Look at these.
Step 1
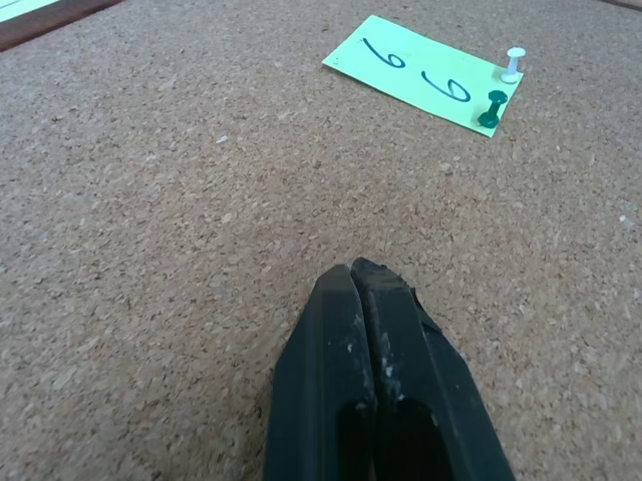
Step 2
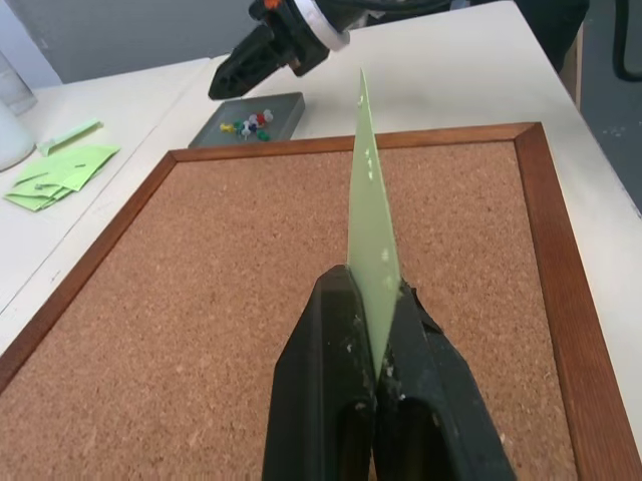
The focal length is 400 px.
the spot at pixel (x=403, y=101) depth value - 331 millimeters
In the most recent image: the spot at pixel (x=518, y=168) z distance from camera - 235 millimeters
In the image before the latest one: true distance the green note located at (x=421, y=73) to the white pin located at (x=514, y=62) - 40 millimeters
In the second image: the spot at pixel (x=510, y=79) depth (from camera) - 321 millimeters
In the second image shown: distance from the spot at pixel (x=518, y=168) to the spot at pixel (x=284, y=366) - 221 millimeters
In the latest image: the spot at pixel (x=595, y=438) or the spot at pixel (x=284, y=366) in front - the spot at pixel (x=284, y=366)
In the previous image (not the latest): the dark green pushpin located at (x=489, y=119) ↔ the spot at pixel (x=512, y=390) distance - 103 millimeters
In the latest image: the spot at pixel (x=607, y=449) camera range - 128 millimeters
